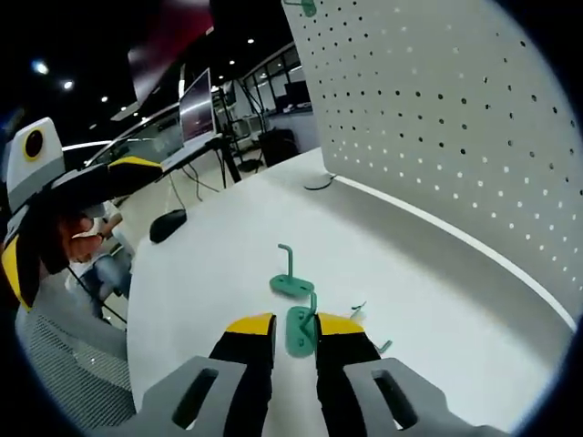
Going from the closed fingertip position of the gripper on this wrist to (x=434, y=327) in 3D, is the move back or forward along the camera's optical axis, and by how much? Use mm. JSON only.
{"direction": "back", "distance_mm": 18}

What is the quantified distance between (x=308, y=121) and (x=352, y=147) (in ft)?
6.451

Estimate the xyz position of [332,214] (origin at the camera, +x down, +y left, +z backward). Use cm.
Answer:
(-1.5, -5.3, -26.2)

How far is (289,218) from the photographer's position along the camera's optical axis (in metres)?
0.279

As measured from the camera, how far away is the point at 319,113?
10.94 inches

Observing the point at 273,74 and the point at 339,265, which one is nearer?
the point at 339,265

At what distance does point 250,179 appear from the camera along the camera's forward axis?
44.5cm

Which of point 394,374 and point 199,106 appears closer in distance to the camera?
point 394,374

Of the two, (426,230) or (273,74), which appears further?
(273,74)

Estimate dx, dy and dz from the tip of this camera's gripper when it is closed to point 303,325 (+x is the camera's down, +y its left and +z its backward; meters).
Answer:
(0.026, 0.004, -0.014)

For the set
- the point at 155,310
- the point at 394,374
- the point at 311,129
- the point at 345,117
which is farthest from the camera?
the point at 311,129

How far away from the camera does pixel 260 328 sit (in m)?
0.084

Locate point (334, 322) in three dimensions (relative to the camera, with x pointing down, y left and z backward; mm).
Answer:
(50, -20, -88)

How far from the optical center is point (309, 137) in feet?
6.757

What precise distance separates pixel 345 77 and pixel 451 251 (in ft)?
0.825

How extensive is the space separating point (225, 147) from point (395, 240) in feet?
2.036

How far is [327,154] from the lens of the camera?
12.77 inches

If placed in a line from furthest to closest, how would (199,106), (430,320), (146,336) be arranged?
1. (199,106)
2. (146,336)
3. (430,320)

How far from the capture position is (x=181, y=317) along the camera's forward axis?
0.175m

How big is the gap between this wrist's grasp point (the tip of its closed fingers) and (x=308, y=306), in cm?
3.9

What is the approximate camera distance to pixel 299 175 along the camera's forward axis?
39.5 centimetres

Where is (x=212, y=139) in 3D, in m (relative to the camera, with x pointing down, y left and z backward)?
(-0.263, 0.251, -0.512)

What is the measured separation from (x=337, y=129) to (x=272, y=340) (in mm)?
286

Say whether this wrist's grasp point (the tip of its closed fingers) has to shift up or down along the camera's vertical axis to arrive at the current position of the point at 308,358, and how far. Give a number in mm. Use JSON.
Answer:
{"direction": "down", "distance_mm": 48}

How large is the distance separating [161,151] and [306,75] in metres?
5.870

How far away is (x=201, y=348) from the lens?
0.142 m

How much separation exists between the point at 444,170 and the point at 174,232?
0.450m
